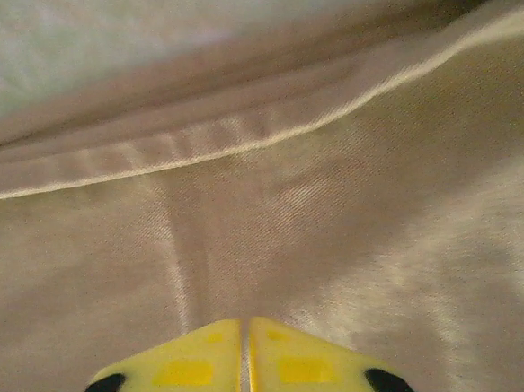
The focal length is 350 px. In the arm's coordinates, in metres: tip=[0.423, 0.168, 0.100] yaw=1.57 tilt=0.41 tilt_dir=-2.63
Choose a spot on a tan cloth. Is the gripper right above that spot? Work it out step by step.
Tan cloth: pixel (353, 206)
Spot straight below the gripper: (278, 258)
Offset right in the image ≈ 0.036 m
Offset up in the image ≈ 0.026 m
Image right, in the arm's axes = (cos(yaw), sin(yaw)) = (cos(1.57), sin(1.57)) = (0.001, 1.000)
Image up, in the arm's axes = (-sin(yaw), cos(yaw)) = (-1.000, 0.001)
Move = offset right * image right + offset up * image up = 0.036 * (0.001, 1.000) + 0.026 * (-1.000, 0.001) = (-0.026, 0.036) m
Goal = tip + move = (0.423, 0.168) + (-0.026, 0.036) = (0.397, 0.204) m
Distance to move = sqrt((-0.026)^2 + 0.036^2) = 0.044 m
Lined up (within 0.02 m)? 0.044 >= 0.02, so no
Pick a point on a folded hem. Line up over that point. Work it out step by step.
Folded hem: pixel (218, 148)
Spot straight below the gripper: (278, 258)
Offset right in the image ≈ -0.028 m
Offset up in the image ≈ 0.055 m
Image right, in the arm's axes = (cos(yaw), sin(yaw)) = (cos(1.57), sin(1.57)) = (0.001, 1.000)
Image up, in the arm's axes = (-sin(yaw), cos(yaw)) = (-1.000, 0.001)
Move = offset right * image right + offset up * image up = -0.028 * (0.001, 1.000) + 0.055 * (-1.000, 0.001) = (-0.055, -0.028) m
Goal = tip + move = (0.423, 0.168) + (-0.055, -0.028) = (0.368, 0.140) m
Distance to move = sqrt((-0.055)^2 + (-0.028)^2) = 0.062 m
Lined up before the move (within 0.02 m)? 0.062 >= 0.02, so no
